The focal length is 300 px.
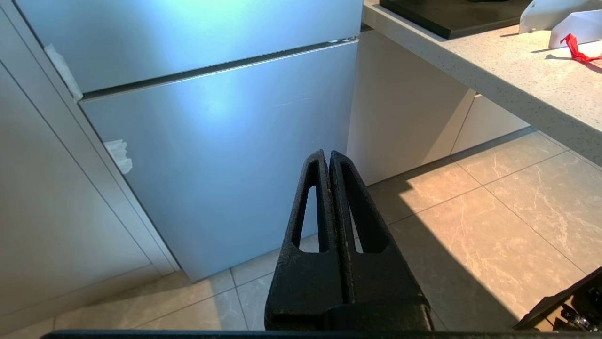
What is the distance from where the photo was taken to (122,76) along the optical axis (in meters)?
0.58

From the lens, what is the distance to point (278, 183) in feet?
3.10

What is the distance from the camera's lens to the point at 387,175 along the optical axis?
51.56 inches

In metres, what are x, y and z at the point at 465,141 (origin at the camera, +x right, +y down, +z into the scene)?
(0.742, -0.114, 1.398)

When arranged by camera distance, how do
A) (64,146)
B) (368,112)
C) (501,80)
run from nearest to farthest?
1. (501,80)
2. (64,146)
3. (368,112)

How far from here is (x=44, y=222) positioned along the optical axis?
0.80 meters

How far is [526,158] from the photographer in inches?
59.80

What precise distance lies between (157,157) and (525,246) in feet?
4.41

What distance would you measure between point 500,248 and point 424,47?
3.145ft

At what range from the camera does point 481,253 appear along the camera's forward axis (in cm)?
117.7

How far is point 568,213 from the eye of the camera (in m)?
1.30

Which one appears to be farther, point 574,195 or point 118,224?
point 574,195

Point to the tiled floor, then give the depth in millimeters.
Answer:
(470, 226), 1261 millimeters

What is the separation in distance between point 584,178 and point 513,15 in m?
1.23

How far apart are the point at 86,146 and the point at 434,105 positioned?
109.7cm

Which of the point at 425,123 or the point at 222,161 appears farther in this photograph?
the point at 425,123

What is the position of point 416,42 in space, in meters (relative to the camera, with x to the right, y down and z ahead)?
(0.234, -0.256, 0.634)

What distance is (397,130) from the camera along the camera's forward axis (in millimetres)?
1141
